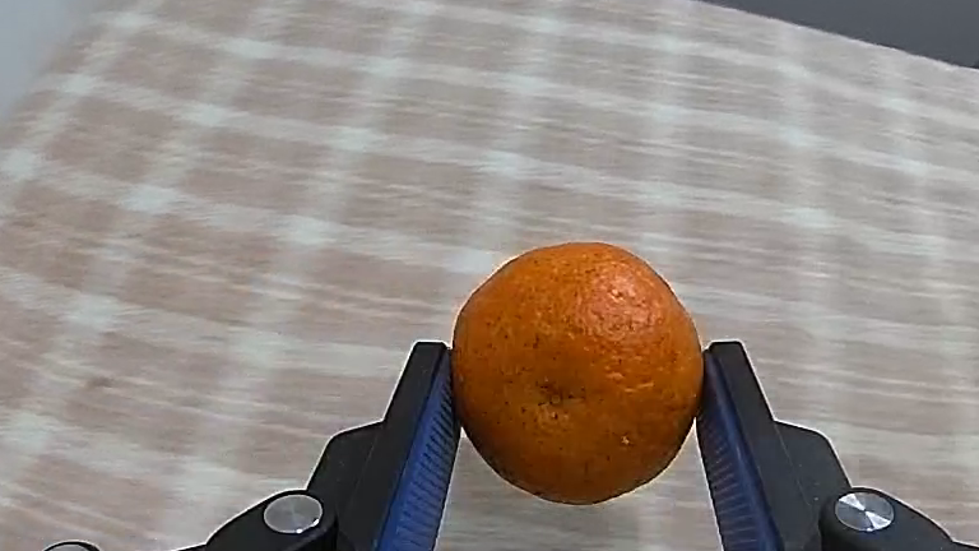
Quick check: width of the round orange mandarin, in m? The round orange mandarin: about 0.037 metres.
Can you estimate how far the checked tablecloth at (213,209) is from the round orange mandarin at (579,371), in m? My estimate is 0.143 metres.
The round orange mandarin or the checked tablecloth: which one is nearer the camera? Should be the round orange mandarin.
